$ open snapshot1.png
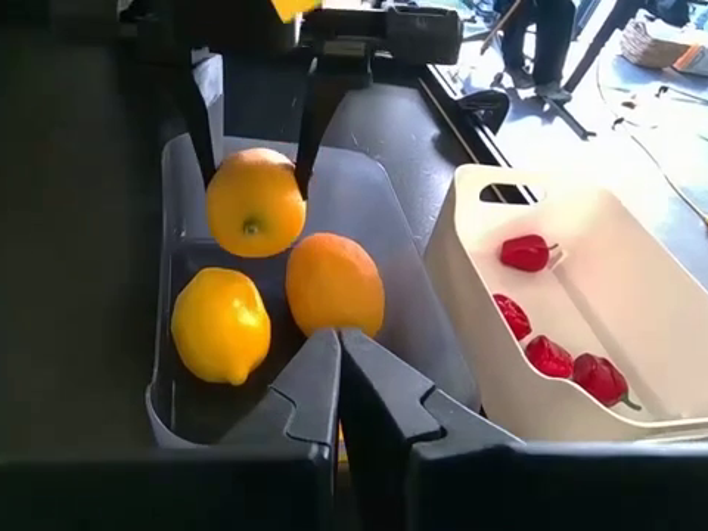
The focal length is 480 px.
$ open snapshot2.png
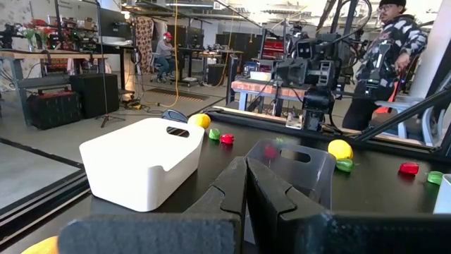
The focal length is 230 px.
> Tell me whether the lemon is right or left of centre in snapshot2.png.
right
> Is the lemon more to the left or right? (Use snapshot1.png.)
left
